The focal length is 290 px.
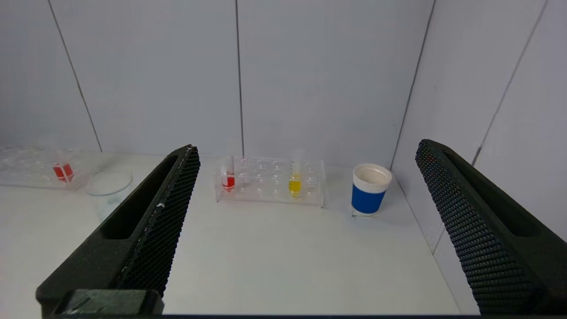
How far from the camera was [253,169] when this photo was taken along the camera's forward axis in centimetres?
72.8

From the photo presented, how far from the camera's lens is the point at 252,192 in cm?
65.3

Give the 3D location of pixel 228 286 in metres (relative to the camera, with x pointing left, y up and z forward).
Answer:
(0.092, -0.199, 0.464)

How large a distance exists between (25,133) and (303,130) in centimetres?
75.4

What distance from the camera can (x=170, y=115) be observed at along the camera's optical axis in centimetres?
72.5

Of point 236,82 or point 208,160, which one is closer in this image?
point 236,82

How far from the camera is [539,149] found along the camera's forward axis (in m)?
0.315

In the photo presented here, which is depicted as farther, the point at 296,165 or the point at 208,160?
the point at 208,160

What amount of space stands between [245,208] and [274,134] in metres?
0.214

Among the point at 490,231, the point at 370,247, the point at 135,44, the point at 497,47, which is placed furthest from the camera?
the point at 135,44

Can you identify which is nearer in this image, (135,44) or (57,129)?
(135,44)

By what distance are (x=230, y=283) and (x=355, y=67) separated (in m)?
0.505

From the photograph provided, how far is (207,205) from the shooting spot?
623 millimetres

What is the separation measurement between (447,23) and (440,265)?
0.428 metres

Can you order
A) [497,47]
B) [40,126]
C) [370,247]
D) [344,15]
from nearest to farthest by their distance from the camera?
1. [497,47]
2. [370,247]
3. [344,15]
4. [40,126]

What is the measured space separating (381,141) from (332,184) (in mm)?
171

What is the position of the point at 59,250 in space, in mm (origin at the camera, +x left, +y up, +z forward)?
(405, -156, 511)

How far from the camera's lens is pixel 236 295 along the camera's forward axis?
451 millimetres

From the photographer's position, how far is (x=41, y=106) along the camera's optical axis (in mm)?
729

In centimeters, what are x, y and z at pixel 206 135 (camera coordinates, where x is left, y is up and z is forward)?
(20.6, 7.1, 75.2)

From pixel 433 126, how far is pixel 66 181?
792 mm

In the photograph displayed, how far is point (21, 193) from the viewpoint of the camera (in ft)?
2.072

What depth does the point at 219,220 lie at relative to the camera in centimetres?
58.8
